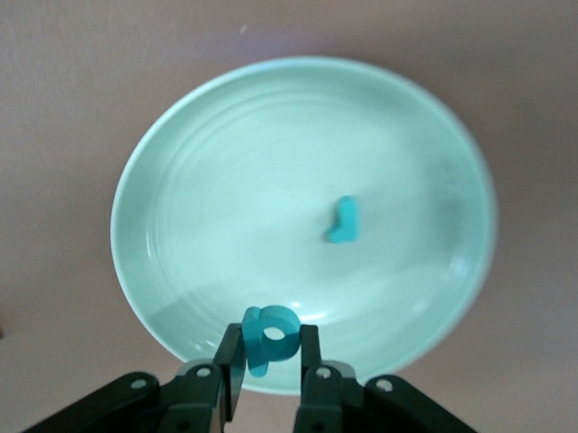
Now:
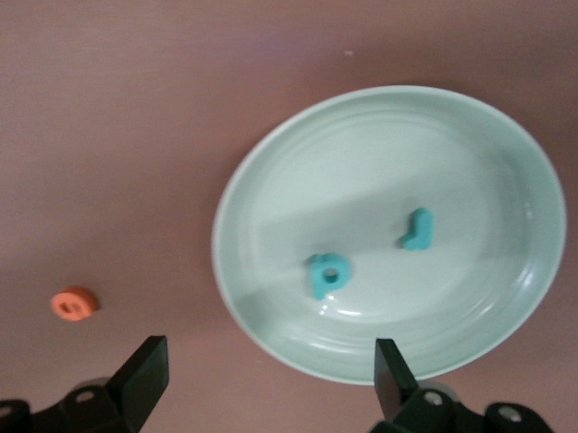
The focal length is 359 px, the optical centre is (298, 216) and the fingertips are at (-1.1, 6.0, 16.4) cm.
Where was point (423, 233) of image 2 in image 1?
[348, 224]
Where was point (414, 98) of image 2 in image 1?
[323, 73]
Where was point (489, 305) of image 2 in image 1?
[420, 300]
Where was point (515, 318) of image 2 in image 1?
[445, 315]
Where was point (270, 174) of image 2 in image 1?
[171, 169]
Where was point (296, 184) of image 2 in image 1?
[203, 178]
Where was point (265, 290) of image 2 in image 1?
[183, 299]
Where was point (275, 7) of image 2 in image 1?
out of view
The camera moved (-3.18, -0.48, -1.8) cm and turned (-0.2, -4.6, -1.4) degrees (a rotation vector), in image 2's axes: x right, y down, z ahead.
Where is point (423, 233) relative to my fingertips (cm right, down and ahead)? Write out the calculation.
Match in image 1: (348, 224)
Lens distortion: small
Corrected for the turn = (348, 224) rotated by (0.2, 4.6, 1.4) degrees = (378, 224)
Parallax in x = 378 - 423 = -45 px
Pixels from centre = 378 - 298 = 80 px
Depth = (focal length × move right - pixels from centre × move ahead) / parallax = (359 × (-3.18) - 80 × (-1.8)) / (-45) = (-1141.62 - (-144)) / (-45) = -997.62 / (-45) = 22.2 cm
Right of the camera = (x - centre x) × depth / focal length = (423 - 298) × 22.2 / 359 = 7.7 cm
Down from the camera = (y - centre y) × depth / focal length = (233 - 216) × 22.2 / 359 = 1.1 cm
Offset = (right, down, depth) - fingertips = (7.7, 1.1, 22.2) - (-1.1, 6.0, 16.4) = (8.8, -4.9, 5.8) cm
If I closed now, would that point be between the fingertips? no
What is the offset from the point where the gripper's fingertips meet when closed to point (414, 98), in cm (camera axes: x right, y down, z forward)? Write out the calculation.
Match in image 1: (323, 73)
Lens distortion: small
Corrected for the turn = (323, 73) rotated by (0.2, 4.6, 1.4) degrees = (356, 71)
Parallax in x = 356 - 414 = -58 px
Pixels from centre = 356 - 298 = 58 px
Depth = (focal length × move right - pixels from centre × move ahead) / parallax = (359 × (-3.18) - 58 × (-1.8)) / (-58) = (-1141.62 - (-104.4)) / (-58) = -1037.22 / (-58) = 17.9 cm
Right of the camera = (x - centre x) × depth / focal length = (414 - 298) × 17.9 / 359 = 5.8 cm
Down from the camera = (y - centre y) × depth / focal length = (98 - 216) × 17.9 / 359 = -5.9 cm
Offset = (right, down, depth) - fingertips = (5.8, -5.9, 17.9) - (-1.1, 6.0, 16.4) = (6.9, -11.9, 1.5) cm
If I closed now, would that point be between the fingertips? no
